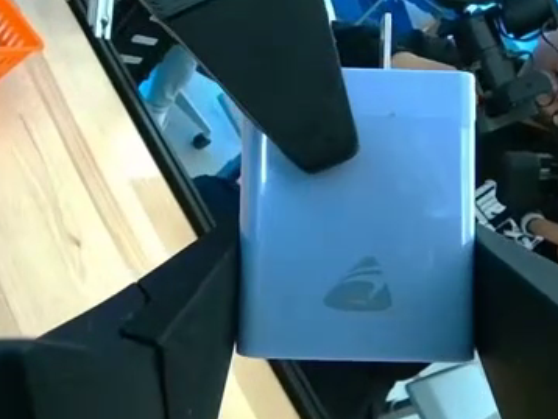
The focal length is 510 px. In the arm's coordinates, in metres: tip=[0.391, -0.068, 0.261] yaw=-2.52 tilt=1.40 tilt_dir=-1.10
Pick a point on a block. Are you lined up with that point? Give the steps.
Block: at (356, 228)
Where the gripper would land if lowered straight down: (349, 244)
Gap right in the picture: about -0.009 m
Gap up in the picture: about -0.009 m, after correcting for the viewing angle (in raw pixels, the point is above the landing spot)
Picture right, in the arm's axes = (cos(yaw), sin(yaw)) = (cos(-2.52), sin(-2.52)) = (-0.813, -0.582)
Picture up, in the arm's axes = (-sin(yaw), cos(yaw)) = (0.582, -0.813)
Move = gap right * picture right + gap up * picture up = -0.009 * (-0.813, -0.582) + (-0.009) * (0.582, -0.813) = (0.002, 0.013) m
Target = tip + move = (0.391, -0.068) + (0.002, 0.013) = (0.393, -0.055) m
Length of the move = sqrt(0.002^2 + 0.013^2) = 0.013 m
Lined up (within 0.02 m)? 0.013 < 0.02, so yes
